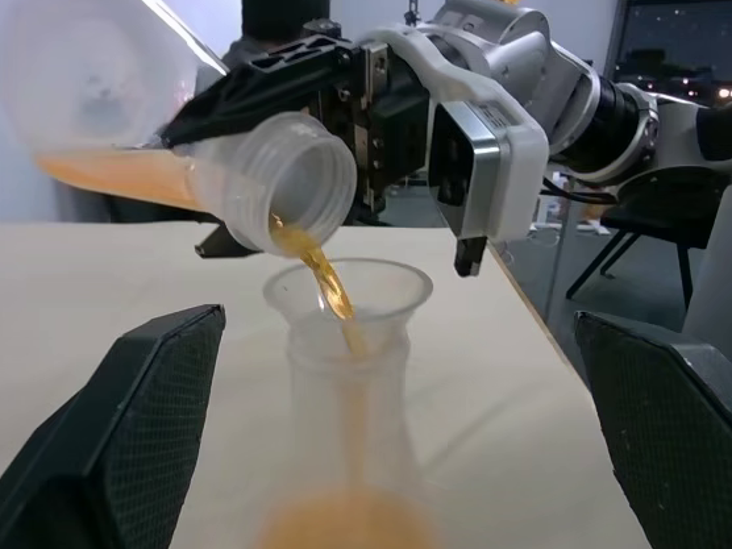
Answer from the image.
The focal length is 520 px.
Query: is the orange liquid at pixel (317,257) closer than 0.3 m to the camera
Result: yes
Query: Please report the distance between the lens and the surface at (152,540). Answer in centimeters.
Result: ~6.7 cm
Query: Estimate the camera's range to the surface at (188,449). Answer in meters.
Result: ~0.080 m
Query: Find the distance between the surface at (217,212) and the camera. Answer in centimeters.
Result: ~17.8 cm
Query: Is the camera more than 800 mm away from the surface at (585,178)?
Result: no
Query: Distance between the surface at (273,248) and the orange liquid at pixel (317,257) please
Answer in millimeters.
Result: ~19 mm
